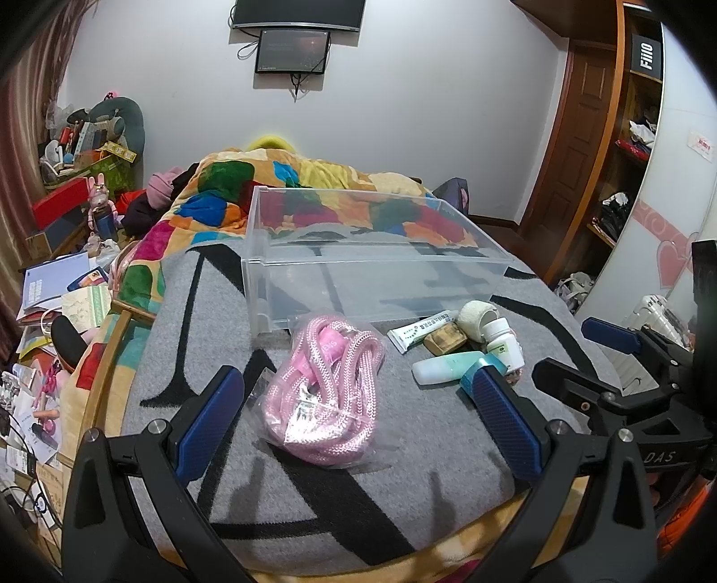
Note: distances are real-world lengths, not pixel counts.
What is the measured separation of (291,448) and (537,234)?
2.540m

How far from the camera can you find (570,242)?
1.132m

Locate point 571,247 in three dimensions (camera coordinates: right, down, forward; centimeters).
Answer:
(116.7, -23.4, 116.3)

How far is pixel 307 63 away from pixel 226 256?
1.479 m

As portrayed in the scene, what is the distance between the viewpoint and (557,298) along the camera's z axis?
1.140 feet

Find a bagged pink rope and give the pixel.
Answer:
(330, 386)

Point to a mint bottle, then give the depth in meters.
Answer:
(444,366), 0.207 meters

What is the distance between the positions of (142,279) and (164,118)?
1.460 m

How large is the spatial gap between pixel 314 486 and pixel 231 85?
179.5 centimetres

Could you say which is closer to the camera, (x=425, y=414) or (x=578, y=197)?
(x=425, y=414)

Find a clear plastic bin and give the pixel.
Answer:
[372,265]

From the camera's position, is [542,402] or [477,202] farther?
[477,202]

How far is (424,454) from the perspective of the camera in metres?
0.158

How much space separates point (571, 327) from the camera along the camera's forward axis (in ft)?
0.969

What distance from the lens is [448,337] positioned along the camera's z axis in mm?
240

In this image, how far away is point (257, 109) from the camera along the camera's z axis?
1296 mm

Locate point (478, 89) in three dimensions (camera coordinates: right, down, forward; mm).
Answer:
(858, -1429, 1437)

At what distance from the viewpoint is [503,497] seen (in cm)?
13.0

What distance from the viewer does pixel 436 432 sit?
174 mm

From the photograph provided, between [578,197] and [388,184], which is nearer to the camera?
[388,184]
